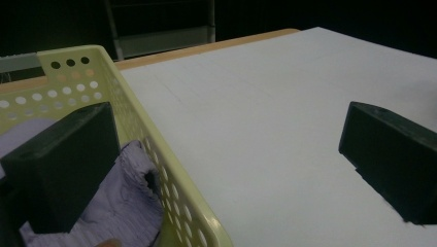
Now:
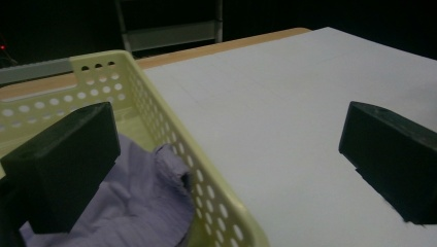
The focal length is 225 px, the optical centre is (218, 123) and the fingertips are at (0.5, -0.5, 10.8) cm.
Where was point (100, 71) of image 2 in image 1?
[73, 67]
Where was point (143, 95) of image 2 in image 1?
[119, 93]
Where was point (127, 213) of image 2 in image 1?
[84, 219]
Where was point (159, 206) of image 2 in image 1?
[125, 210]
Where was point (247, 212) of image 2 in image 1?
[211, 213]
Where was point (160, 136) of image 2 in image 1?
[132, 134]
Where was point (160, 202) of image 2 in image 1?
[126, 206]
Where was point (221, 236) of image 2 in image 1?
[189, 243]
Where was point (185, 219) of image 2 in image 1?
[152, 225]
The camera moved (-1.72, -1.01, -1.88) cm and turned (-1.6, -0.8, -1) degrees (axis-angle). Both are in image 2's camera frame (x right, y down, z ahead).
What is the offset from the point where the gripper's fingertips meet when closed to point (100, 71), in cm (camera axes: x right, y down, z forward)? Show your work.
Same point in image 1: (73, 67)
Lens distortion: small
Without the rotation = (73, 67) rotated by (1.6, 0.8, 1) degrees = (77, 58)
Disparity in x = 77 − 100 = -23 px
Pixels from centre = 77 − 218 = -141 px
Depth = (focal length × move right − pixels from centre × move ahead) / disparity = (225 × (-1.72) − (-141) × (-1.88)) / (-23) = (-387 − 265.08) / (-23) = -652.08 / (-23) = 28.4 cm
Right of the camera ≈ -15.1 cm
Down from the camera ≈ -6.6 cm
Offset = (right, down, depth) − fingertips = (-15.1, -6.6, 28.4) − (0.5, -0.5, 10.8) = (-15.6, -6.1, 17.6) cm
Is that point where the fingertips would close? no
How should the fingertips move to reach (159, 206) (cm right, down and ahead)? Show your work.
Same point in image 1: (125, 210)
Lens distortion: small
Without the rotation = (125, 210) rotated by (1.6, 0.8, 1) degrees = (128, 201)
Disparity in x = 128 − 159 = -31 px
Pixels from centre = 128 − 218 = -90 px
Depth = (focal length × move right − pixels from centre × move ahead) / disparity = (225 × (-1.72) − (-90) × (-1.88)) / (-31) = (-387 − 169.2) / (-31) = -556.2 / (-31) = 17.9 cm
Right of the camera = (x − centre x) × depth / focal length = (159 − 218) × 17.9 / 225 = -4.7 cm
Down from the camera = (y − centre y) × depth / focal length = (206 − 123) × 17.9 / 225 = 6.6 cm
Offset = (right, down, depth) − fingertips = (-4.7, 6.6, 17.9) − (0.5, -0.5, 10.8) = (-5.2, 7.1, 7.1) cm
Is that point where the fingertips would close? no
